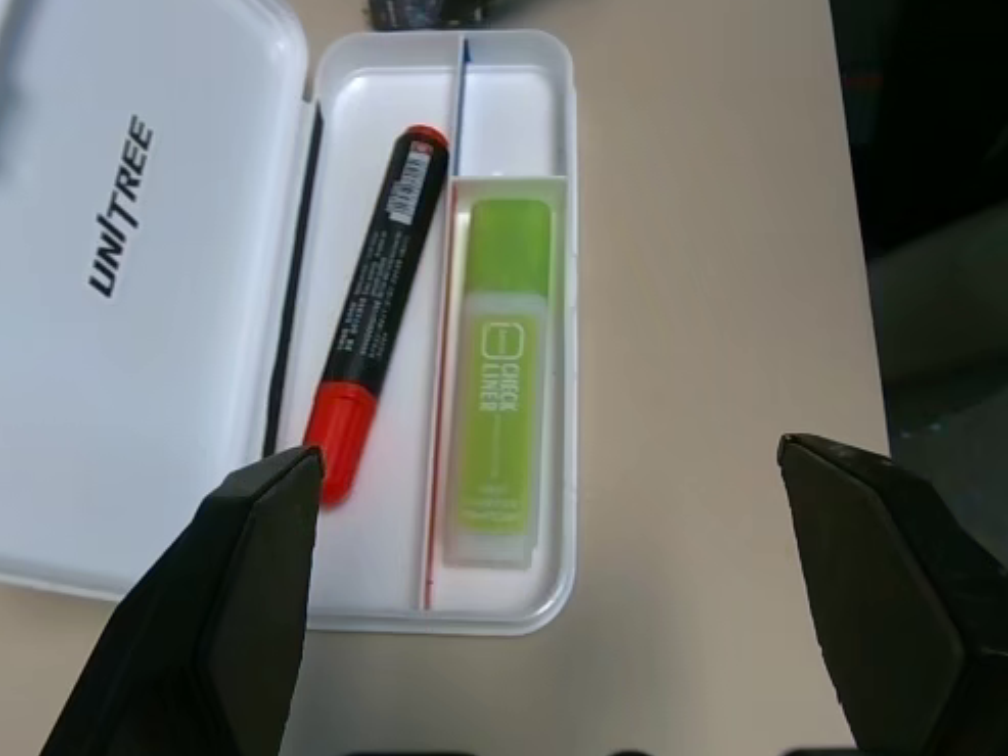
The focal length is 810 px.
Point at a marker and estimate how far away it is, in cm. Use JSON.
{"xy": [348, 395], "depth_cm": 22.1}
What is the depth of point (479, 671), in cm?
20.5
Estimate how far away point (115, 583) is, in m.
0.186
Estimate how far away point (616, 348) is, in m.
0.239
